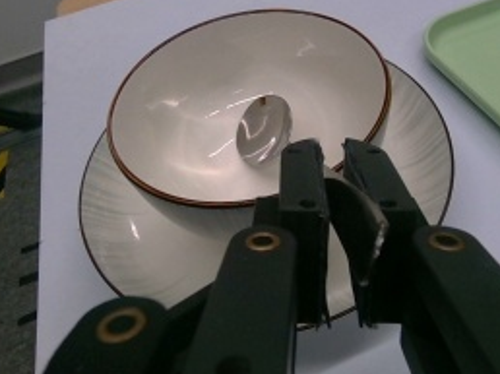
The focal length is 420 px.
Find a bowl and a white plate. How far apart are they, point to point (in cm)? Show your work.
Bowl: at (285, 53), depth ≈ 20.9 cm
White plate: at (154, 239), depth ≈ 19.8 cm
Gap across the image ≈ 11.0 cm
Depth gap = 20.9 − 19.8 = 1.1 cm
Total distance = √(gap across the image² + depth gap²) = √(11.0² + 1.1²) = 11.1 cm
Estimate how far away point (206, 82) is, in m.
0.209
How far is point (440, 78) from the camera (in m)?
0.264
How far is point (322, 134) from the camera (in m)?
0.209
